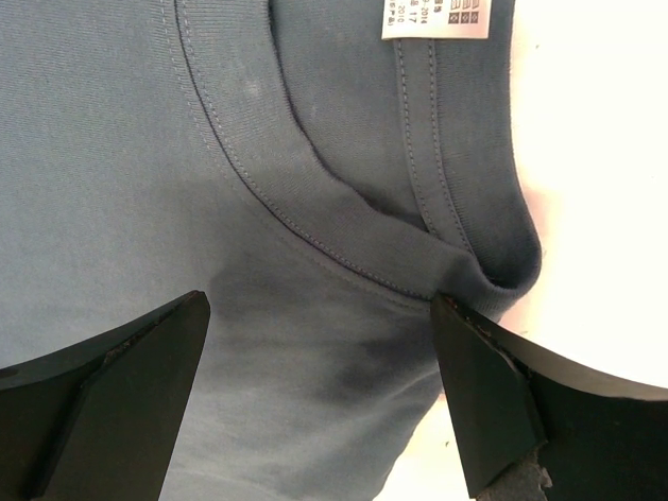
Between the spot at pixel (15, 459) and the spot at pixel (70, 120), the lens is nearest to the spot at pixel (15, 459).
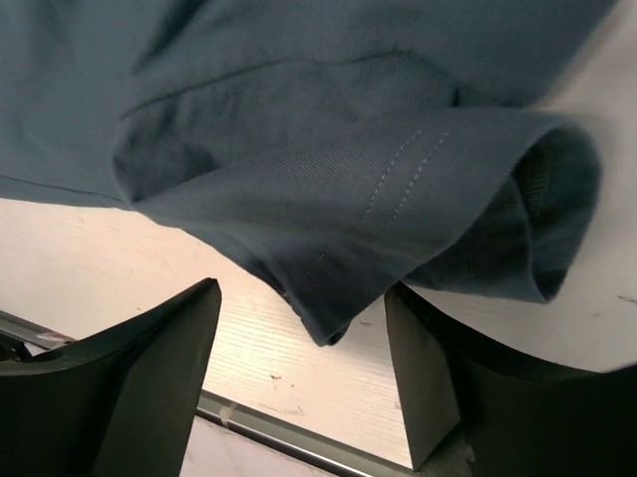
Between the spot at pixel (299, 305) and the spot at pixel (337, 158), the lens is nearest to the spot at pixel (337, 158).
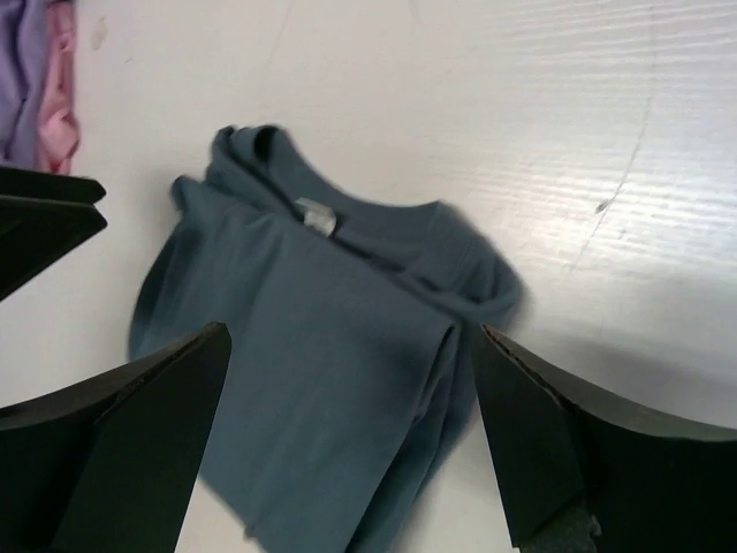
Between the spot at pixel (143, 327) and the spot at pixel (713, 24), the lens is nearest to the spot at pixel (713, 24).
